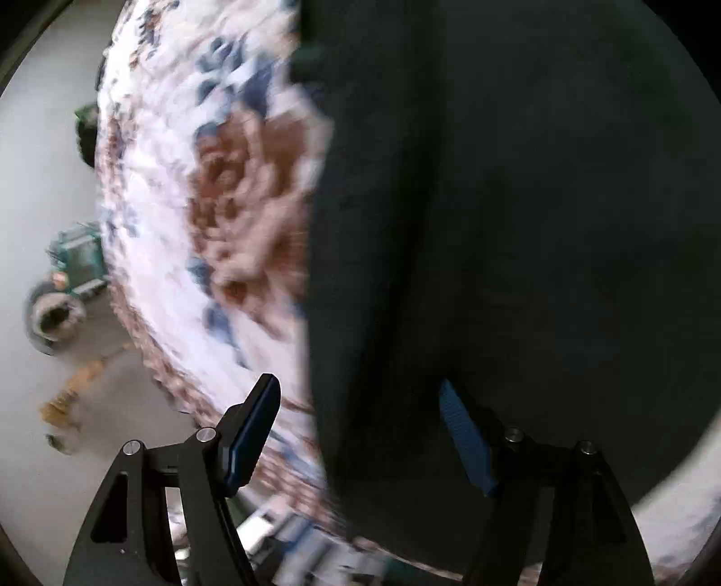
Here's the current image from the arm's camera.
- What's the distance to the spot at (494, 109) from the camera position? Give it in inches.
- 3.1 in
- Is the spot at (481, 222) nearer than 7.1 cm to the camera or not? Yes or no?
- no
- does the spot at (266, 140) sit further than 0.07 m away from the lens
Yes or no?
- yes
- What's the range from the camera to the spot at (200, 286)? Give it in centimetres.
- 22.1 cm
